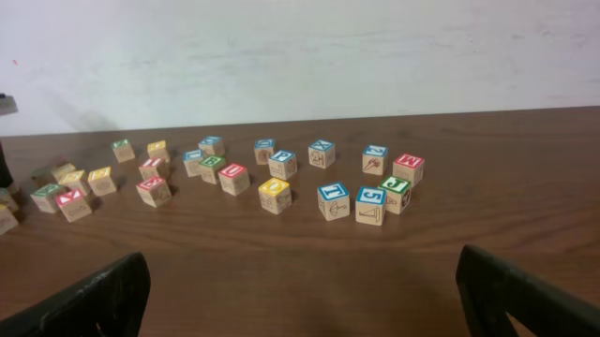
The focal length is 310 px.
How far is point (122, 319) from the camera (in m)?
0.081
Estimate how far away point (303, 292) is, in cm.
27.9
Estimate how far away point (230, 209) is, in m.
0.398
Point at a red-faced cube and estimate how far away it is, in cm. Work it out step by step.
Position in the image: (234, 178)
Endpoints: (230, 165), (238, 194)
Apparent size = sqrt((238 - 230)^2 + (194 - 165)^2) = 30 px
True size ≈ 4.2 cm
Distance from the camera = focal length * true size / apparent size = 310 * 4.2 / 30 = 43.4 cm
